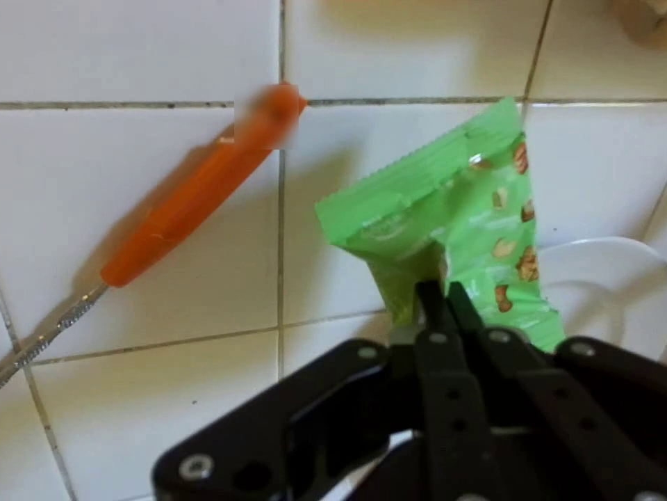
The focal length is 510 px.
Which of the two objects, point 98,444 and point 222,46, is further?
point 98,444

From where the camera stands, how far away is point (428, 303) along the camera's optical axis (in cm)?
15.0

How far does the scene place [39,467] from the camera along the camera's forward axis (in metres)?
0.262

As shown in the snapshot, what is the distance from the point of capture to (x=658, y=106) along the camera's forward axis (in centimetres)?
24.8

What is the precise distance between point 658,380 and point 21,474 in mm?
287

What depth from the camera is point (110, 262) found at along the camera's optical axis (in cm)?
20.0

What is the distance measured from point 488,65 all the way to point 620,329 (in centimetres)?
20.9

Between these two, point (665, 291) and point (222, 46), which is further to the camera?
point (665, 291)

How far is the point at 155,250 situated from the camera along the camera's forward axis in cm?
19.7

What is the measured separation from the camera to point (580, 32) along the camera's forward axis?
0.701 ft

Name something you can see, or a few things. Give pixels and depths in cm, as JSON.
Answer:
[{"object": "green packet", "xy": [415, 202], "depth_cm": 14.9}, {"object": "pale plate", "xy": [624, 278], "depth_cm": 28.7}, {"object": "orange handle", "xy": [200, 195], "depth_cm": 19.1}]

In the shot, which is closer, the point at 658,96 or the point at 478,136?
the point at 478,136

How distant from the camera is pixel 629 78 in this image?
0.233 metres

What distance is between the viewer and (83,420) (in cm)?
25.3

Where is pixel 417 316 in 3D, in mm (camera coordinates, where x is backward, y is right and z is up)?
(-150, 25, -20)

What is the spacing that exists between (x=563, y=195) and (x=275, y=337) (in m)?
0.166

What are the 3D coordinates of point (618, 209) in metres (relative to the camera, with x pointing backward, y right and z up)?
(-0.279, 0.159, 0.023)

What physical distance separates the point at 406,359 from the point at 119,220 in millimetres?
132
